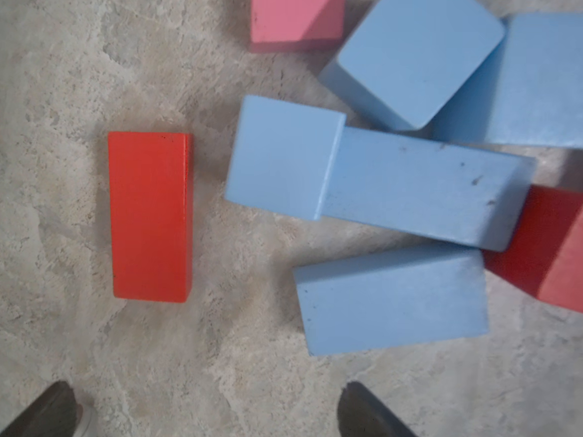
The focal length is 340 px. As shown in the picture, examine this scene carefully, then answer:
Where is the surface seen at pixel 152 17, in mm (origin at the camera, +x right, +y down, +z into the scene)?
(-50, -68, 110)

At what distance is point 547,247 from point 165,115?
125 mm

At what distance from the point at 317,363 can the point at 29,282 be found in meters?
0.129

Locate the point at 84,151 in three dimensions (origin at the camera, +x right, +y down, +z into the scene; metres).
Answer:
(-0.082, -0.025, 0.118)

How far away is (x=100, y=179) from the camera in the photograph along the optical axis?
12.1 centimetres

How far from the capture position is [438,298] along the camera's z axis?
0.130 m

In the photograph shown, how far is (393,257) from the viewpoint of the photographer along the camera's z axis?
0.436ft

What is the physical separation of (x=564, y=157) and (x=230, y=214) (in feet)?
0.368

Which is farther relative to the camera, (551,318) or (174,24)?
(551,318)

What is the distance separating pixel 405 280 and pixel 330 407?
0.208 feet

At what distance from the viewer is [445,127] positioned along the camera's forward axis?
0.395 ft

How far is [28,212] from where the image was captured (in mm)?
121

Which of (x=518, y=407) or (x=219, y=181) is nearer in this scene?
(x=219, y=181)

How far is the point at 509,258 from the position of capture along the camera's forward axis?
12.7 centimetres

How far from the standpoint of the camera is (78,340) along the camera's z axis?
0.136 meters

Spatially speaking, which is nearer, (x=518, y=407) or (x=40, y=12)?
(x=40, y=12)

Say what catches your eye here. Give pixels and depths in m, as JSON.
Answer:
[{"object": "red brick", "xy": [150, 214], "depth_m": 0.112}]

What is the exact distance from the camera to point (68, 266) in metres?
0.128
